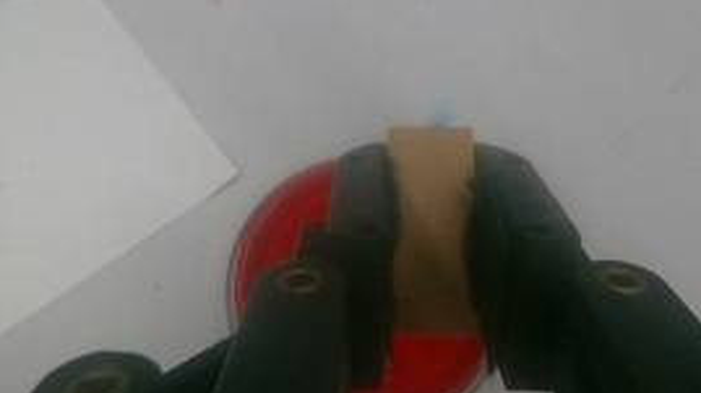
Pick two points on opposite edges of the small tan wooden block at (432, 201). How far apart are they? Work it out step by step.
Actual size ≈ 3.7 cm
Endpoints: (431, 128), (434, 331)
Apparent size = √((434 − 431)² + (331 − 128)²) = 203 px
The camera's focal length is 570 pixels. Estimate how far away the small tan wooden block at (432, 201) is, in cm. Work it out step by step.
Depth = focal length × actual size ÷ apparent size = 570 × 3.7 ÷ 203 = 10.4 cm
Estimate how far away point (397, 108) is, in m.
0.200
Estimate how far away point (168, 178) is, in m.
0.180
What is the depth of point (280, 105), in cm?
19.5
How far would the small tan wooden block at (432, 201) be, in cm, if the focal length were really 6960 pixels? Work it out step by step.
Depth = focal length × actual size ÷ apparent size = 6960 × 3.7 ÷ 203 = 126.9 cm
